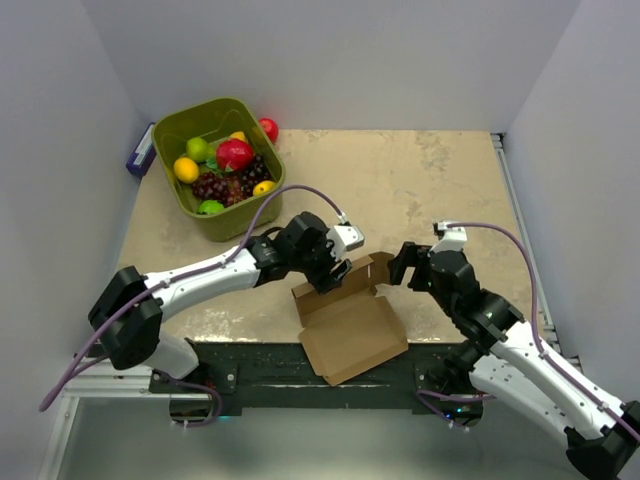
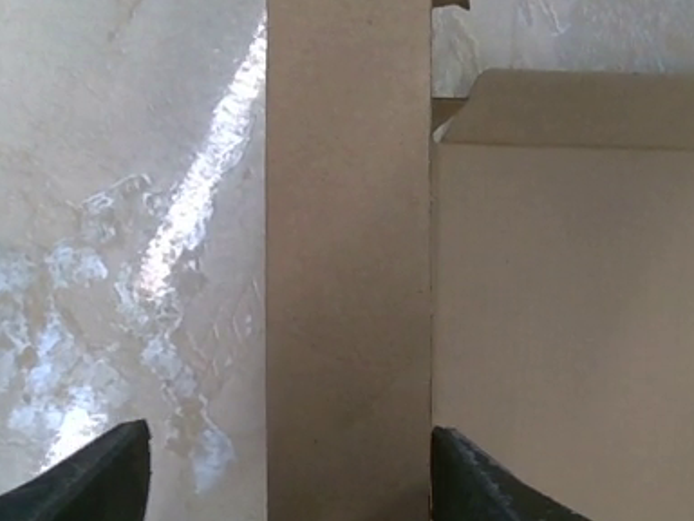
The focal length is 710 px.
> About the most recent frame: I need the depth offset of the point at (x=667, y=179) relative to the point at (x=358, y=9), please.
Taking the point at (x=358, y=9) as the reference, the point at (x=667, y=179) is farther away by 147 mm.
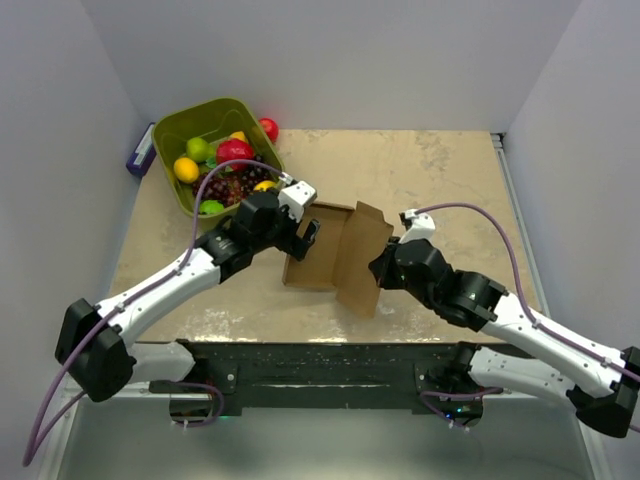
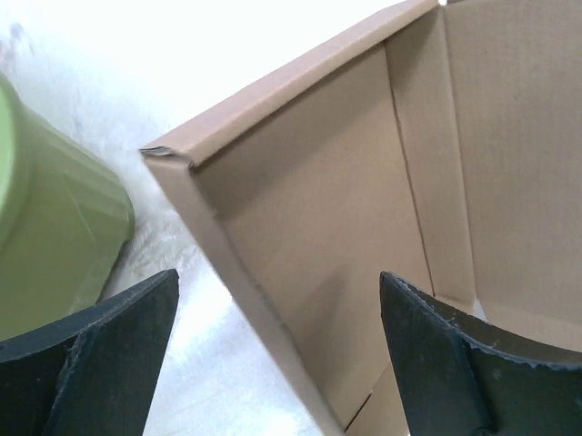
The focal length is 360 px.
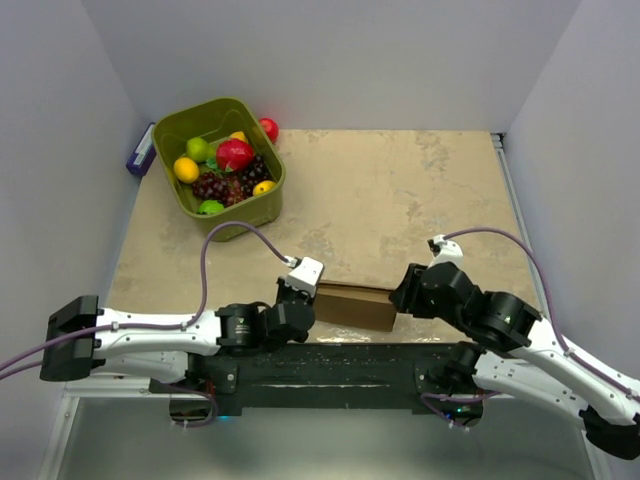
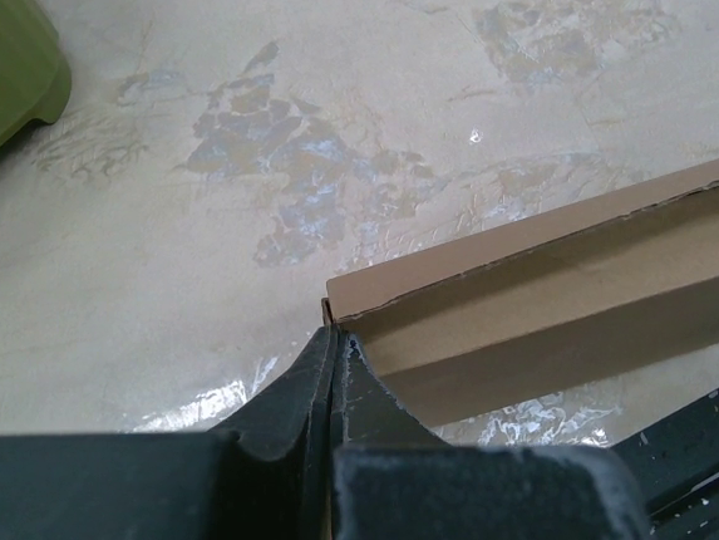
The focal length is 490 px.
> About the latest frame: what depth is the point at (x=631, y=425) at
The camera sees the point at (x=631, y=425) at a depth of 266 mm.
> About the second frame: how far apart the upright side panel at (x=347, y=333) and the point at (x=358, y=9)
Measured point to point, the upright side panel at (x=347, y=333) and the point at (x=358, y=9) are 55 mm apart.
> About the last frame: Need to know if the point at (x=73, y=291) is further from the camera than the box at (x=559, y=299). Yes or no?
yes
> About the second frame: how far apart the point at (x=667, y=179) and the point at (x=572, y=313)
A straight line from the point at (x=667, y=179) to the point at (x=572, y=313) would be 62 mm long.
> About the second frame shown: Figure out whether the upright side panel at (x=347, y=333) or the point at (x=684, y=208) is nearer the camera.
In the comparison between the point at (x=684, y=208) and the upright side panel at (x=347, y=333), the closer to the camera is the upright side panel at (x=347, y=333).
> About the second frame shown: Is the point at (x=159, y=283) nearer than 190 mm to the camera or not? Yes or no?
no
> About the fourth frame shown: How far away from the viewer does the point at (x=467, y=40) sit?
The distance from the camera to the point at (x=467, y=40) comes out to 161 mm.
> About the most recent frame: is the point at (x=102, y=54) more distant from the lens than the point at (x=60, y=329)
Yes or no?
yes
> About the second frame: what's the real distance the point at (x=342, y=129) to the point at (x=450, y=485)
The estimated distance from the point at (x=450, y=485) to the point at (x=342, y=129) is 65 mm.
